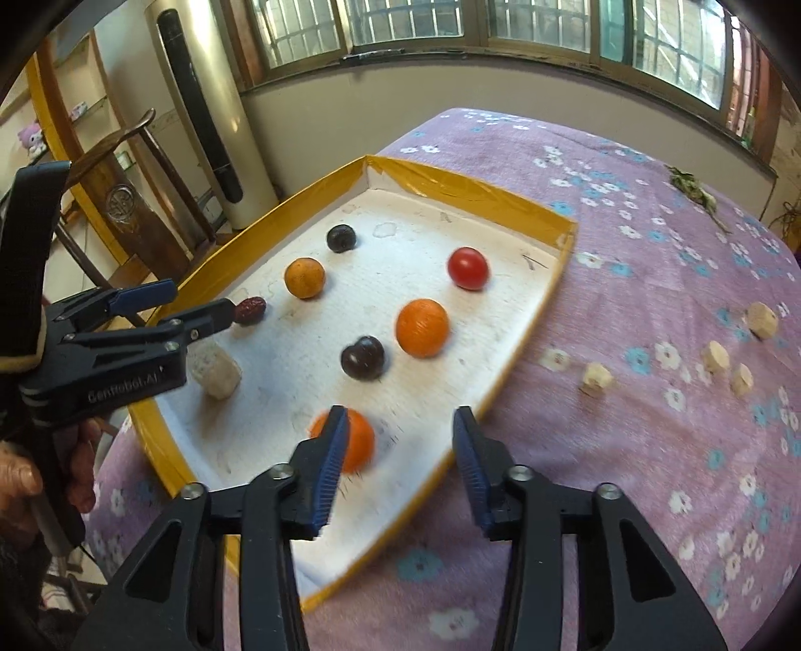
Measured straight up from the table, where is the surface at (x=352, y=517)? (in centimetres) 0.0 cm
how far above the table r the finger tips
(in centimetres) 4.6 cm
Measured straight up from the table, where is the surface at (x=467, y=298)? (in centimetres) 0.0 cm
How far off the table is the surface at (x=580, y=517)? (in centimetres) 8.7 cm
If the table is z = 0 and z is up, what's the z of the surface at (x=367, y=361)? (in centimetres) 1.9 cm
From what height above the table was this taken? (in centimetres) 17.2 cm
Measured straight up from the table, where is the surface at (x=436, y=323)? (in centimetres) 2.7 cm
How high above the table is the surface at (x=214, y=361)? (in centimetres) 3.8 cm
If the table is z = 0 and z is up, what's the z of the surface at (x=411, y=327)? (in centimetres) 2.7 cm
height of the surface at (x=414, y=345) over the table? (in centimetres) 2.0 cm
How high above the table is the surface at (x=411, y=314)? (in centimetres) 2.9 cm
